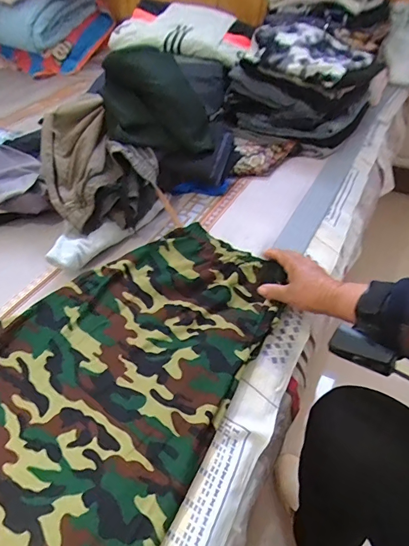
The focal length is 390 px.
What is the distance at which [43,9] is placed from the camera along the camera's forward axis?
4.241ft

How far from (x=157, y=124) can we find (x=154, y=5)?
627mm

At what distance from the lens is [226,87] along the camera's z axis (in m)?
0.935

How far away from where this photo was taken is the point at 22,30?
4.413ft

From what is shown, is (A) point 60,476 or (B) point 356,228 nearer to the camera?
(A) point 60,476

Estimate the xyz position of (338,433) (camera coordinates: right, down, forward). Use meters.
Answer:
(0.156, 0.186, 0.458)

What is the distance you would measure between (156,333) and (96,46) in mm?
1374

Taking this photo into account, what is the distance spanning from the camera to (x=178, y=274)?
1.871 ft

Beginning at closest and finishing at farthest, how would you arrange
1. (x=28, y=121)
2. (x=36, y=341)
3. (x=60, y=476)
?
(x=60, y=476), (x=36, y=341), (x=28, y=121)

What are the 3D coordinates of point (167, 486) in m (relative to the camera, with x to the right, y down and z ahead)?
(-0.036, 0.210, 0.387)

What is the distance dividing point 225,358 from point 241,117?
642 millimetres

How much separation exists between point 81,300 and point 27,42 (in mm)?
1190

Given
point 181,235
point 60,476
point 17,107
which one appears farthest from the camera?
point 17,107

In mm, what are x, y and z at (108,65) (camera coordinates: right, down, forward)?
(-172, -369, 700)

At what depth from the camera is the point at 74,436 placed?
1.390ft

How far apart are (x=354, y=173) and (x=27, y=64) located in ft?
4.105

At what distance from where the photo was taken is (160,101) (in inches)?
27.59

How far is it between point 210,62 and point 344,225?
571mm

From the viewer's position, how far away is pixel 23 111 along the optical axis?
1127mm

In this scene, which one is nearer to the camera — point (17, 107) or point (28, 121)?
point (28, 121)

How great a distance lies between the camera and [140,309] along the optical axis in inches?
21.56

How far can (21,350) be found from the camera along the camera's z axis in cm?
50.4
